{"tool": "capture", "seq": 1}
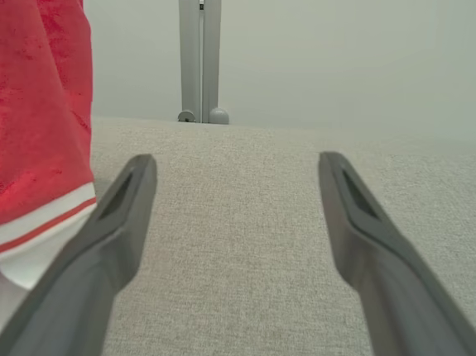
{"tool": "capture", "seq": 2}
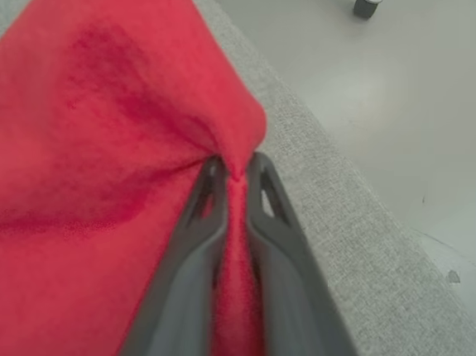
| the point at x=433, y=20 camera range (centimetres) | 71.7 |
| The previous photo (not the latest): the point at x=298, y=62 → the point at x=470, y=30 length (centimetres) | 29.6 |
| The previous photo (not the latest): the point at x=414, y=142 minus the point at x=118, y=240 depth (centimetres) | 39.0 |
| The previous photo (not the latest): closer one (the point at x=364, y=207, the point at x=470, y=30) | point at x=364, y=207 |
